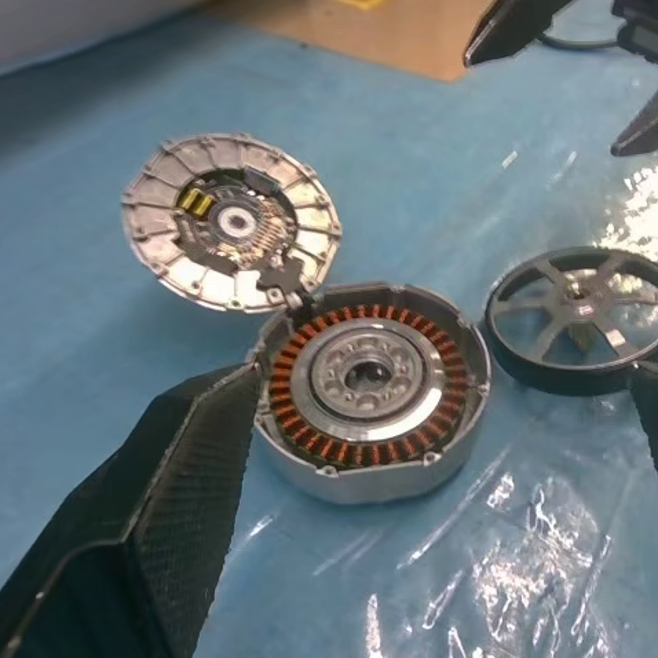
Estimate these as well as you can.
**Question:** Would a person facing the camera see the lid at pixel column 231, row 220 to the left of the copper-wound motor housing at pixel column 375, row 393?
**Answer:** no

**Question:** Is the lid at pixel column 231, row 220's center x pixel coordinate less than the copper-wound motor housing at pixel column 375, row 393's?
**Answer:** yes

